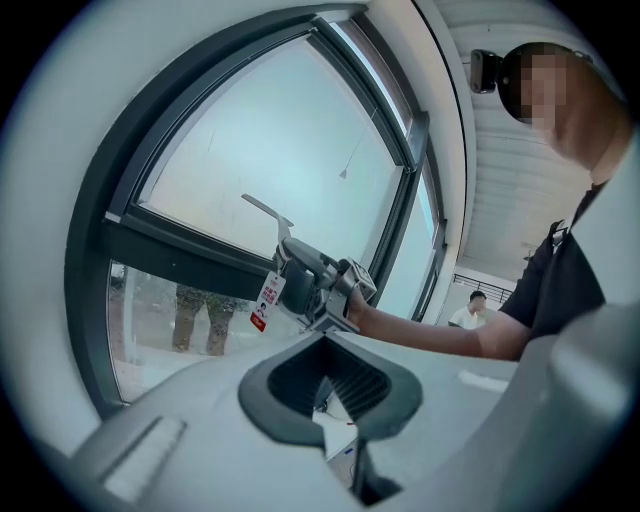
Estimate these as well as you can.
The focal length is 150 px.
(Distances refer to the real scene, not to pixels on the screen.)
the spot at (226, 177) ↔ the spot at (372, 278) distance:
25.9 in
d(the spot at (431, 298), the spot at (365, 248)):
117.4 in
the spot at (226, 177) z-depth:
11.3 in
foreground pick, the spot at (370, 233) vs the spot at (431, 298):
the spot at (370, 233)
distance the spot at (430, 182) to the spot at (334, 299):
75.8 in
the spot at (334, 299) z distance from camera:
8.7 in
estimated depth of the spot at (365, 248):
27.7 in
camera-nearest of the spot at (372, 278) and the spot at (430, 182):
the spot at (372, 278)
